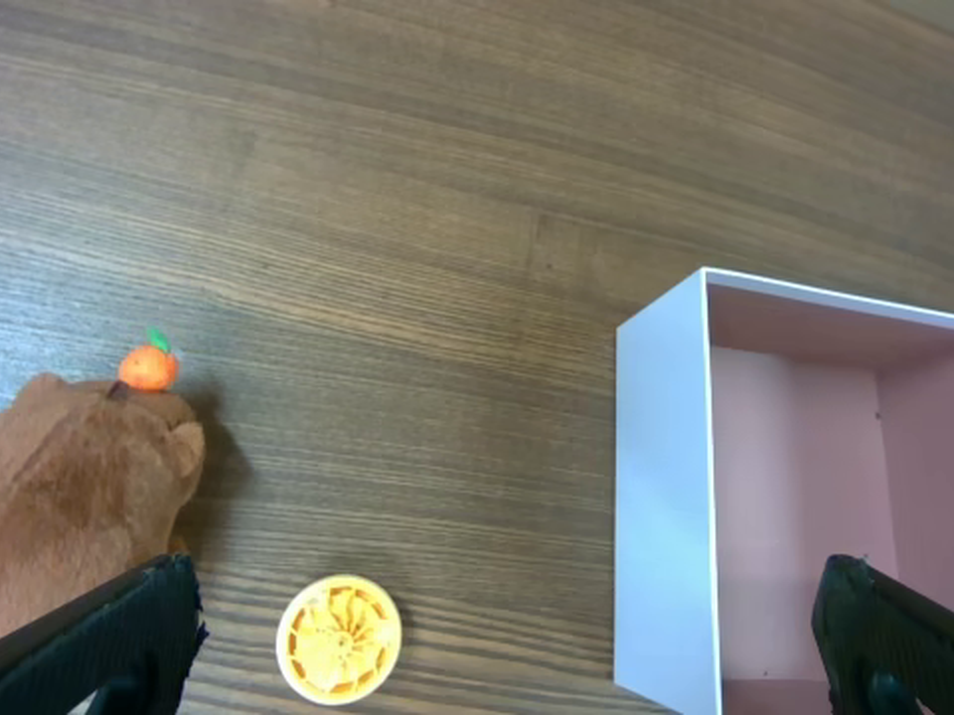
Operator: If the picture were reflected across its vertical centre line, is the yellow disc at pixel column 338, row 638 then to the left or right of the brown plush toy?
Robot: left
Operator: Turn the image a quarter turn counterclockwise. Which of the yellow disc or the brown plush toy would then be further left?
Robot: the brown plush toy
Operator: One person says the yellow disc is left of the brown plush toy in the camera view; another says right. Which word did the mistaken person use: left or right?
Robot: left
